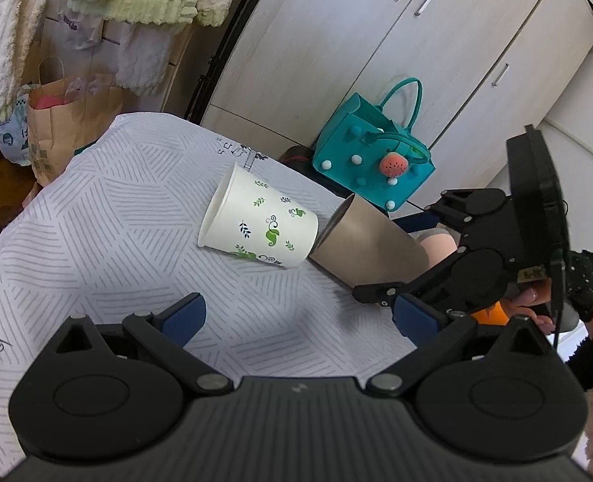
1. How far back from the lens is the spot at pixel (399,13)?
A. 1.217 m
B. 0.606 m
B
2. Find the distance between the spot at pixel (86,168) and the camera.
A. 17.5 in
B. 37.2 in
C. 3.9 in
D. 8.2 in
D
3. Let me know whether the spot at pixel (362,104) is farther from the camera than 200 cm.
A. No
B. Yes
A
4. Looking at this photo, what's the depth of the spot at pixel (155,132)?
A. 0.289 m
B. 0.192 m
A
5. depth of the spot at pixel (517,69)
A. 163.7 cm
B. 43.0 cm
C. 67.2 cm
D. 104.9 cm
C
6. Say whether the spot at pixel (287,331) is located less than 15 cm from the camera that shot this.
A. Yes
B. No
B
